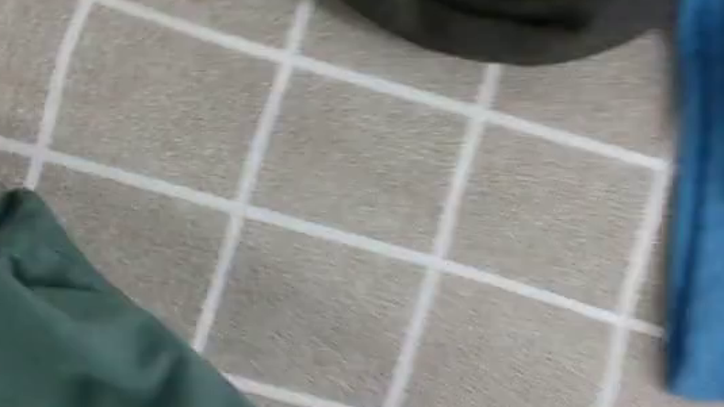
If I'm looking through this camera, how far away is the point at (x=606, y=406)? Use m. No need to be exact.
0.29
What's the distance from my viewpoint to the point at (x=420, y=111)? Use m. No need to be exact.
0.29
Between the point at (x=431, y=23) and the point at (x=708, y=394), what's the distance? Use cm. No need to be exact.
11
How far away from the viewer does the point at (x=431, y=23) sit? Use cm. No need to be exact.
28
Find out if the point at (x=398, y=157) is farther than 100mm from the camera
Yep.
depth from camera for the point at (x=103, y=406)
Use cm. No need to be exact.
27
